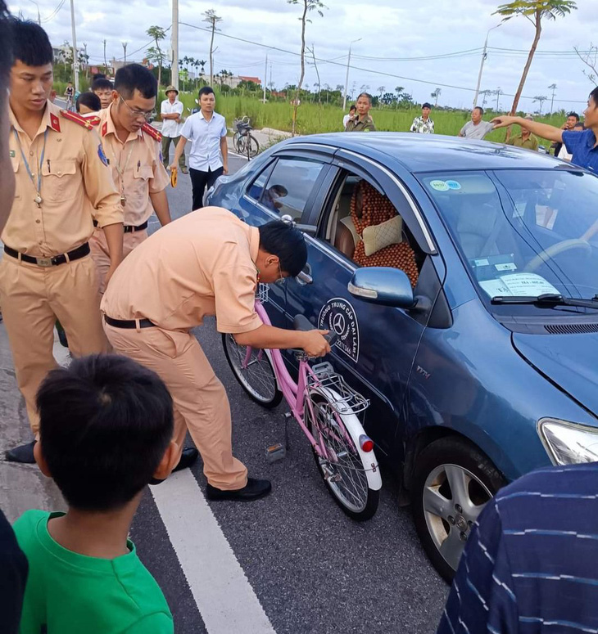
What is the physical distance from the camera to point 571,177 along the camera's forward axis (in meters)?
2.85

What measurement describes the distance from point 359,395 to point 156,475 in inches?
54.5

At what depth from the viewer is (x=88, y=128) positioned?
258 centimetres

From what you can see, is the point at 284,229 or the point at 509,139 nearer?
the point at 284,229

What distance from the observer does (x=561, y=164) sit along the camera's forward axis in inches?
118

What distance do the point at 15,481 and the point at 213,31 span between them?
35897 mm

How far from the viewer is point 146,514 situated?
253cm

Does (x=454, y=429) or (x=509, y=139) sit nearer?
(x=454, y=429)

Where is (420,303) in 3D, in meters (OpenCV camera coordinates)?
(0.51, -0.06, 2.21)

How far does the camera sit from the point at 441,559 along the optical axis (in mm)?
2191

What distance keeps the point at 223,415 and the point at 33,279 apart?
3.68ft

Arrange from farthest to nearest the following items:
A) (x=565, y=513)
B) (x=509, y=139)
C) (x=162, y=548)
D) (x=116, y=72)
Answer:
(x=509, y=139) > (x=116, y=72) > (x=162, y=548) > (x=565, y=513)

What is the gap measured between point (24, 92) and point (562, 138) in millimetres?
3549

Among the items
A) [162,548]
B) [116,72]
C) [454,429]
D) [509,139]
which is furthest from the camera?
[509,139]

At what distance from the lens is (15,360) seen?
2.75 m

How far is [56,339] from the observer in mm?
4215

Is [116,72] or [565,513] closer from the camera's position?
[565,513]

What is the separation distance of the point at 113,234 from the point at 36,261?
42 cm

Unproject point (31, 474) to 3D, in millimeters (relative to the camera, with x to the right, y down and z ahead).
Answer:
(-1355, 801, 2672)

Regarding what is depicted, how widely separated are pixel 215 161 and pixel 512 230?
518cm

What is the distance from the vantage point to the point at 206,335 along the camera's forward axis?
4484mm

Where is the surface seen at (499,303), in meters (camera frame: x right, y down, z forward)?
(0.81, -0.06, 2.12)

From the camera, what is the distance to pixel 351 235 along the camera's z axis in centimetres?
323
